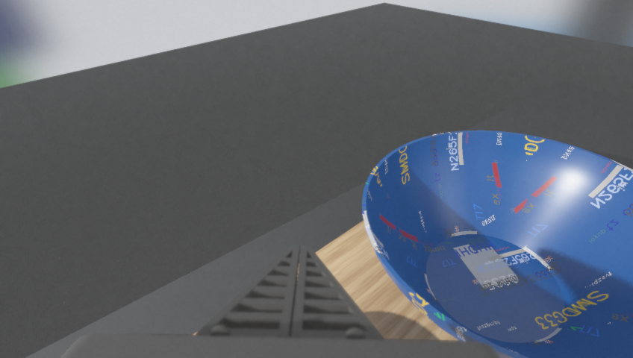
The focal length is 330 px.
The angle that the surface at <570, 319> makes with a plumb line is 43°.
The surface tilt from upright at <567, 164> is 26°.
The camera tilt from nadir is 52°.
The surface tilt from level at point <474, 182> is 55°.
